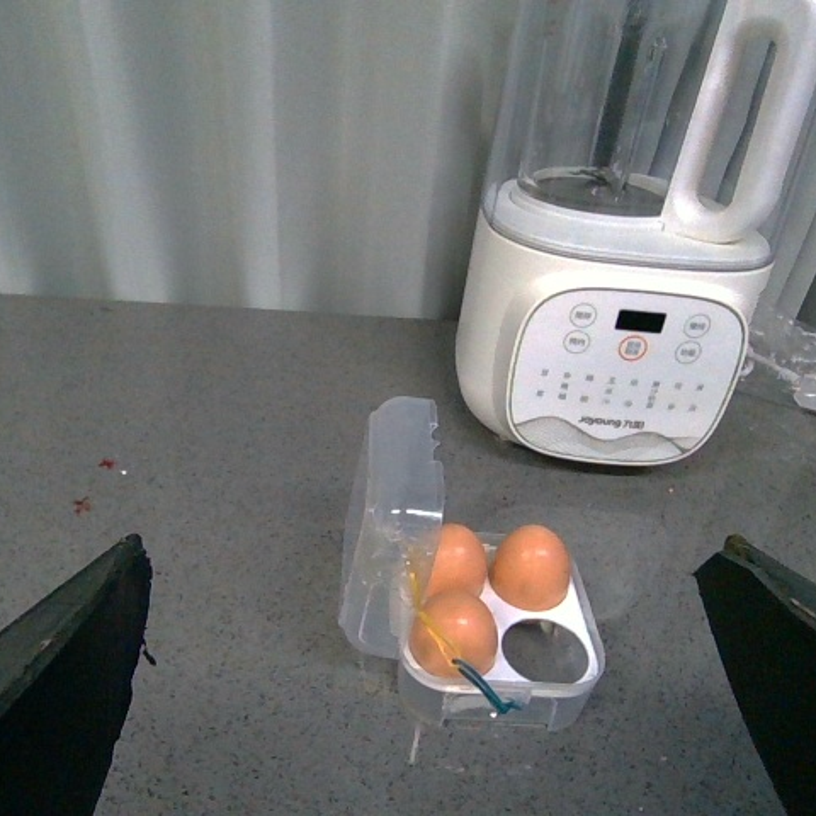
**Question:** Along the approach axis, how far is the smooth orange-brown oval egg at [461, 556] ahead of the jaws in cm? A rough figure will do.
**Answer:** about 19 cm

**Question:** left or right to line up w/ the smooth orange-brown oval egg at [461, 556]?
**Answer:** right

